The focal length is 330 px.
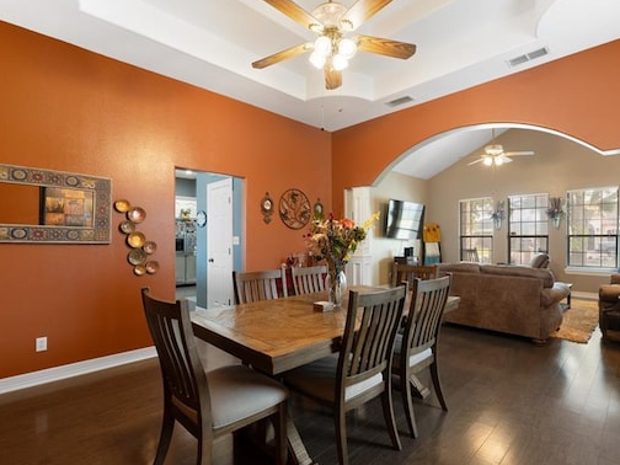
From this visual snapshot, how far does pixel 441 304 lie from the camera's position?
2.29 metres

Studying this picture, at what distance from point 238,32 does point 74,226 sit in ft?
8.34

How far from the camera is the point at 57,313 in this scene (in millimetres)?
3122

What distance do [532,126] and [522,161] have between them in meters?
5.00

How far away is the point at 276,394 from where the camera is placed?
1.74m

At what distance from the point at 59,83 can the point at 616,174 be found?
9162 millimetres

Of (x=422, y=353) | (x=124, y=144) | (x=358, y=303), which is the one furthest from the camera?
(x=124, y=144)

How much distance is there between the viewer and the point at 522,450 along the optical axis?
191 centimetres

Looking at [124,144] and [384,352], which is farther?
[124,144]

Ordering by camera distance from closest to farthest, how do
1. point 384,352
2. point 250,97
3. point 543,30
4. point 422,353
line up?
point 384,352
point 422,353
point 543,30
point 250,97

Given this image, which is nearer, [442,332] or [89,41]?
[89,41]

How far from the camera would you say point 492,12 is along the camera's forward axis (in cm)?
305

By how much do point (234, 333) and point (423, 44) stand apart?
3.61m

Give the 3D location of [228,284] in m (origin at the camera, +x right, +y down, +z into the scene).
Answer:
(-1.20, 0.77, 4.87)

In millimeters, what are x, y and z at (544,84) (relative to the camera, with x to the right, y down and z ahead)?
(2461, -1552, 3332)

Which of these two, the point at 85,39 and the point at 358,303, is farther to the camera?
the point at 85,39

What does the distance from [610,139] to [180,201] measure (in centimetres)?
838

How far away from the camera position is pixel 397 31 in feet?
11.1

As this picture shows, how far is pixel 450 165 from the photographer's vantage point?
28.8ft

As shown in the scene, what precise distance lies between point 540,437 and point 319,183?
13.9 ft

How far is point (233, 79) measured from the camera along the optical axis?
12.6 ft

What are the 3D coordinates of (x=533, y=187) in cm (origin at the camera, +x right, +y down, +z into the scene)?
(524, -105, 743)

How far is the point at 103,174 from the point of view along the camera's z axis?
3.40 m
